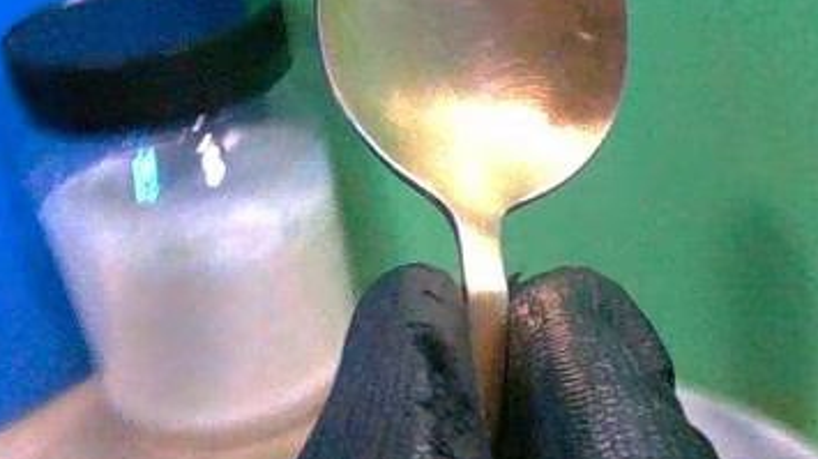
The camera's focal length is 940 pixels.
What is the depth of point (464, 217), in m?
0.12
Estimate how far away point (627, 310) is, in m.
0.09
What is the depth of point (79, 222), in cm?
31.2
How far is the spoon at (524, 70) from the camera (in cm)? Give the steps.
Physical size ≈ 3.7 cm
Endpoints: (372, 144), (626, 22)
Size in pixels = sqrt((626 - 372)^2 + (144 - 22)^2) = 282 px
Depth = focal length * physical size / size in pixels = 940 * 3.7 / 282 = 12.3 cm
